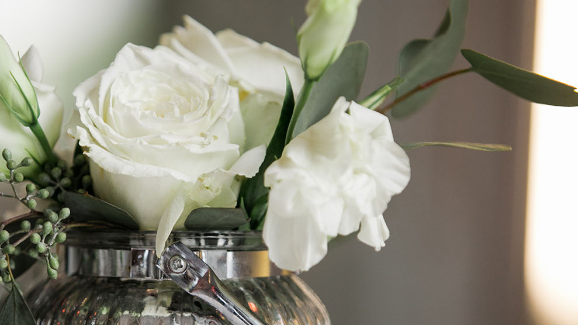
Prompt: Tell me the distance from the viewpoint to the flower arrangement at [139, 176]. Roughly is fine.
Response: approx. 416 mm

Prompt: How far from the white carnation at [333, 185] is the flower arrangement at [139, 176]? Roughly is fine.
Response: approx. 61 mm

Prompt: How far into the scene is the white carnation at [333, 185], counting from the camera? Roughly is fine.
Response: approx. 399 mm

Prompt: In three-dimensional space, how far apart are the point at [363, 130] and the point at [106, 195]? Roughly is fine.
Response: approx. 88 mm

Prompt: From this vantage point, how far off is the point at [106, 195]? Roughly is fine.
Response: approx. 438 mm

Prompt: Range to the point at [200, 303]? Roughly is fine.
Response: approx. 434 mm

